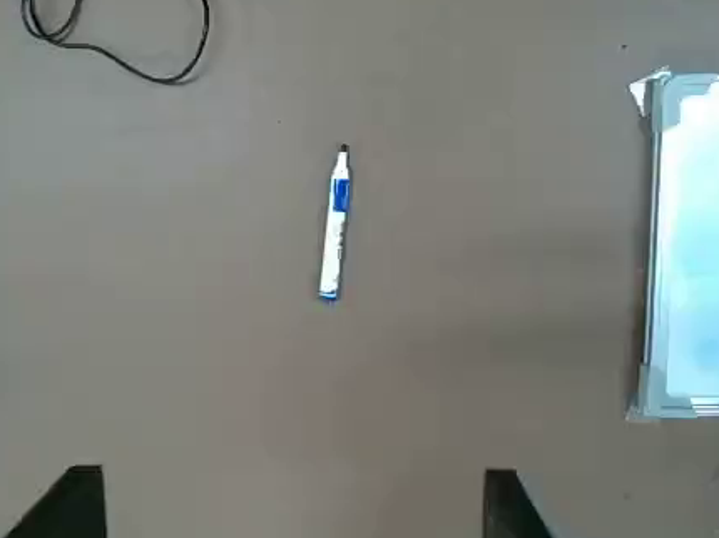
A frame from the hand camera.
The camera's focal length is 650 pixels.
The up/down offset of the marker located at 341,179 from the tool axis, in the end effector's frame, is 7.5cm up.
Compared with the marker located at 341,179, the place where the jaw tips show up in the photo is lower.
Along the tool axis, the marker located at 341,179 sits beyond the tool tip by 42.0cm.
